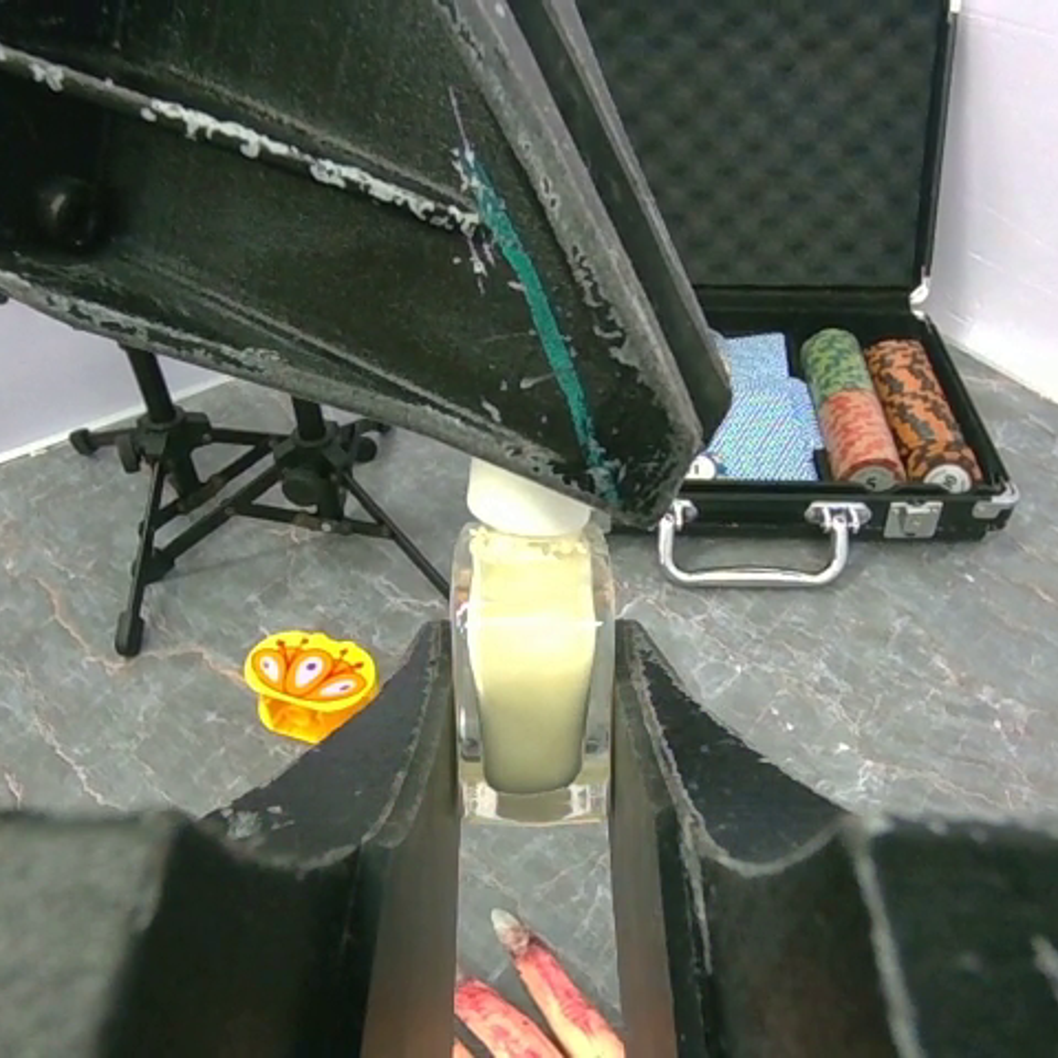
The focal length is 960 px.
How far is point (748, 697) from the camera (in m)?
0.471
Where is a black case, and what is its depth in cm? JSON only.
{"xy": [779, 98], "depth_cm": 64.3}
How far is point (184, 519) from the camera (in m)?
0.552
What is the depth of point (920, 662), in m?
0.487
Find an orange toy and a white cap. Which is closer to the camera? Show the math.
Orange toy: pixel (311, 677), depth ≈ 44.1 cm
White cap: pixel (512, 505), depth ≈ 12.2 cm
Compare the depths: 12.2 < 44.1
Answer: white cap
